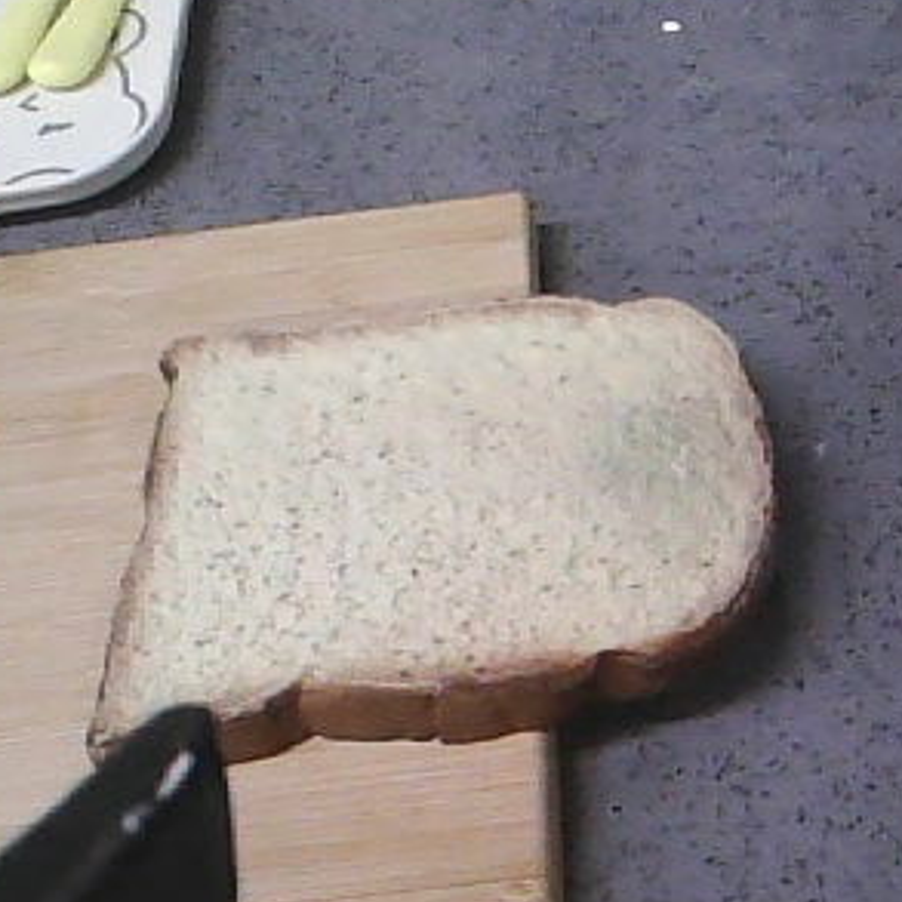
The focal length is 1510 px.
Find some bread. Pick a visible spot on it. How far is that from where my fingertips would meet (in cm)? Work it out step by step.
Where the fingertips would meet: pixel (626, 802), depth ≈ 11.7 cm
Bread: pixel (457, 521), depth ≈ 31.9 cm
Forward = object depth - fingertip depth = 31.9 - 11.7 = 20.2 cm
Right of the fingertips ≈ -3.0 cm
Down from the fingertips ≈ -0.3 cm
Straight-line distance = √(forward² + right² + down²) = √(20.2² + (-3.0)² + (-0.3)²) = 20.4 cm
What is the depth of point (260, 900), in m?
0.285
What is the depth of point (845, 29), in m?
0.472
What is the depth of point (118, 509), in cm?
35.6
